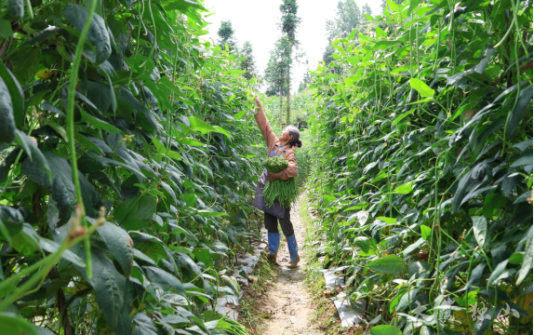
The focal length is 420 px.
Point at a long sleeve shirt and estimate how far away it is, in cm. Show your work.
Location: (276, 145)
Edge pixels: (258, 106), (295, 176)
Span in pixels = sqrt((295 - 258)**2 + (176 - 106)**2) = 79 px
Physical span ~ 87.6 cm
Depth = focal length * physical span / span in pixels = 420 * 87.6 / 79 = 465.7 cm
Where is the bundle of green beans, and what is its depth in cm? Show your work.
Location: (279, 185)
Edge pixels: (273, 157), (284, 207)
Span in pixels = sqrt((284 - 273)**2 + (207 - 157)**2) = 51 px
Physical span ~ 52.3 cm
Depth = focal length * physical span / span in pixels = 420 * 52.3 / 51 = 430.7 cm
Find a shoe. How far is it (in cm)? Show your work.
Location: (293, 251)
Edge pixels: (292, 234), (294, 268)
Span in pixels = sqrt((294 - 292)**2 + (268 - 234)**2) = 34 px
Physical span ~ 36.1 cm
Depth = focal length * physical span / span in pixels = 420 * 36.1 / 34 = 445.9 cm
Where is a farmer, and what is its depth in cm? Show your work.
Location: (286, 174)
Edge pixels: (256, 96), (289, 267)
Span in pixels = sqrt((289 - 256)**2 + (267 - 96)**2) = 174 px
Physical span ~ 190.3 cm
Depth = focal length * physical span / span in pixels = 420 * 190.3 / 174 = 459.3 cm
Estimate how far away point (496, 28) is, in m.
1.794
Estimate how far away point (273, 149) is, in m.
4.642
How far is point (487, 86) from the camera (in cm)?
180.5
